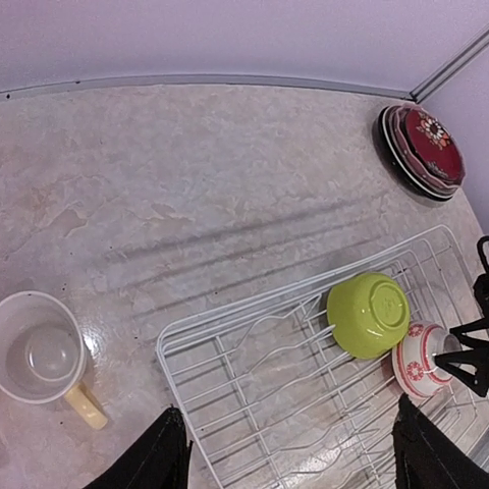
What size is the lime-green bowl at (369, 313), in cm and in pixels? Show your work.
Real span ≈ 9.5 cm
Opposite edges: (353, 278), (385, 351)
Span in pixels = √((385 - 353)² + (351 - 278)²) = 80 px
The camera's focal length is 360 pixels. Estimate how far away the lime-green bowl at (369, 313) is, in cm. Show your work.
Depth = focal length · real span / span in pixels = 360 · 9.5 / 80 = 42.8 cm
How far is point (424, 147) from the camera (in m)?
0.62
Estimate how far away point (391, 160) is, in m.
0.62
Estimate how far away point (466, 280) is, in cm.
63.2
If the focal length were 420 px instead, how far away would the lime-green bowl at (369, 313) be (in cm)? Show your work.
Depth = focal length · real span / span in pixels = 420 · 9.5 / 80 = 49.9 cm
